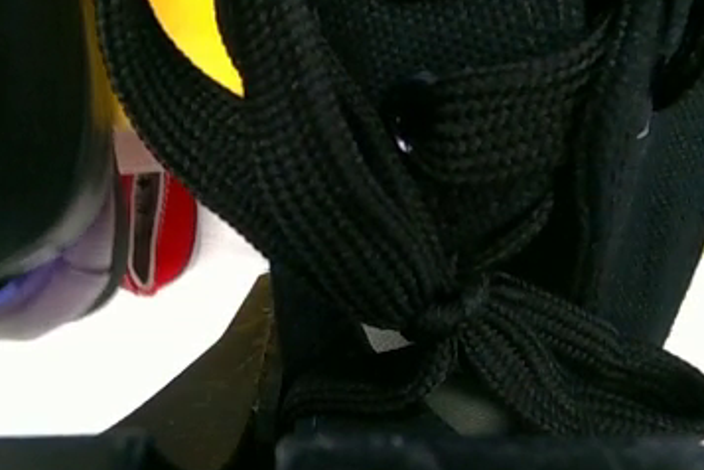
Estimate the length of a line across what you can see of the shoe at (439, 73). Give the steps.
True size ≈ 5.7 cm
Edges: (109, 66), (694, 79)
Size in the image = √((694 - 109)² + (79 - 66)²) = 585 px
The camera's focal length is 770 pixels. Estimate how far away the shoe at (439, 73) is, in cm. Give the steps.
Distance from the camera = focal length × true size / size in the image = 770 × 5.7 / 585 = 7.5 cm
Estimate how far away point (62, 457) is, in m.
0.034
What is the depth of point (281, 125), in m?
0.068
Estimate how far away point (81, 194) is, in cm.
18.4
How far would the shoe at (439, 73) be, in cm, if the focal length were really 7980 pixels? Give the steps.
Distance from the camera = focal length × true size / size in the image = 7980 × 5.7 / 585 = 77.8 cm
